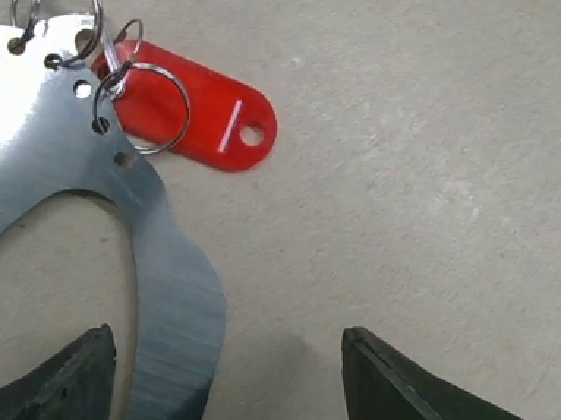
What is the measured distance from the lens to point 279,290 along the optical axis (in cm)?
16.4

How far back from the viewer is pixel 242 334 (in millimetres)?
161

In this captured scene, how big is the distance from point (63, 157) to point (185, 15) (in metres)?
0.048

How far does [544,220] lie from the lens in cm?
18.6

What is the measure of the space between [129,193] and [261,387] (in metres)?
0.059

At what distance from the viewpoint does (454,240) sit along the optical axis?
17.8 cm

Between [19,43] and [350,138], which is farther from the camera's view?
[350,138]

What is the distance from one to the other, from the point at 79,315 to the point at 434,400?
8.9 centimetres

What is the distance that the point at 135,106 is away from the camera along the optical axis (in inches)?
6.17

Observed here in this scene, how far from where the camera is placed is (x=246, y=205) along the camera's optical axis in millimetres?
164

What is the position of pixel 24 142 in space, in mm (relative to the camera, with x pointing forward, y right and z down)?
(151, -62, -16)

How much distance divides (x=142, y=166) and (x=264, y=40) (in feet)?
0.153

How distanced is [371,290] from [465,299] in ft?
0.090

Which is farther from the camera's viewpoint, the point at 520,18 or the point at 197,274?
the point at 520,18

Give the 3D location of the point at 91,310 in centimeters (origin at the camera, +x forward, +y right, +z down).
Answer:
(15.2, -4.6, 2.5)

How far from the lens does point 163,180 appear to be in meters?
0.159

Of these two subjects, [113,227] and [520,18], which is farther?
[520,18]

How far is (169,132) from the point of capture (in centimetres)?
15.8

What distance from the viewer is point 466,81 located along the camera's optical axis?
183 mm

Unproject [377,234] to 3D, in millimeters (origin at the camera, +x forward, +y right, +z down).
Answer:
(173, 25, 7)
